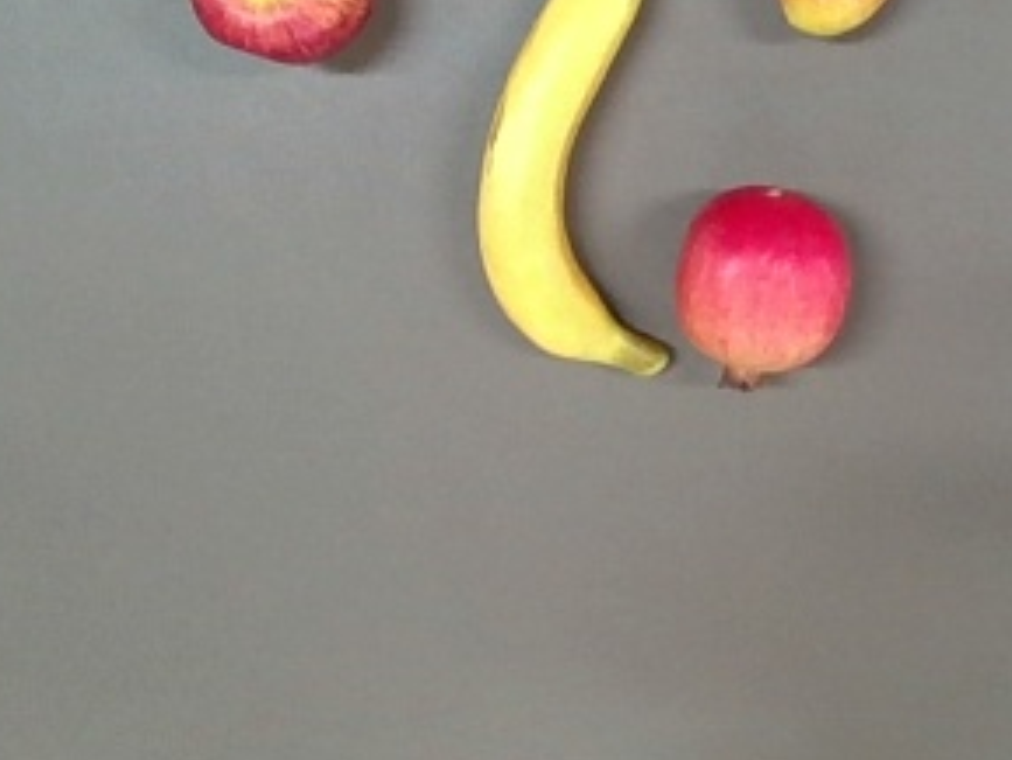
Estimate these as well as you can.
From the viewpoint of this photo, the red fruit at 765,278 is 55.2 centimetres away.
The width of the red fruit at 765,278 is 7.1 centimetres.
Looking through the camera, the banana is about 58.5 centimetres away.
